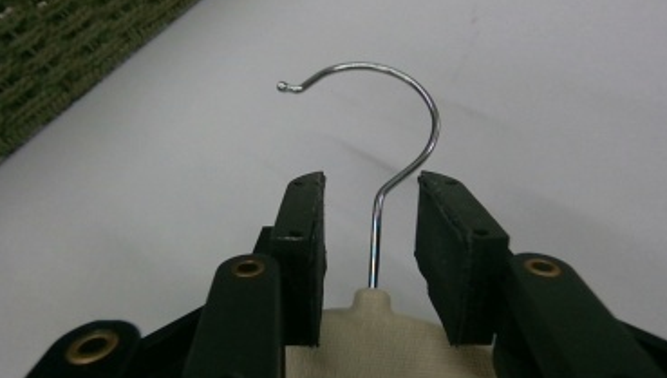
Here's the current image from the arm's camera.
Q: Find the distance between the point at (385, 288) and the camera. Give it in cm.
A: Looks like 14.7cm.
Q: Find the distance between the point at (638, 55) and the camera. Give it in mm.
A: Depth: 176mm.
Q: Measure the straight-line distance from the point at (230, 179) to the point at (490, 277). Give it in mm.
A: Around 138mm, point to point.
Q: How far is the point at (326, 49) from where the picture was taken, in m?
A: I'd say 0.218m.
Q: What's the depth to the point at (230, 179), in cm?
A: 18.6cm, roughly.
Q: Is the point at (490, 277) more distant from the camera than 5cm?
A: yes
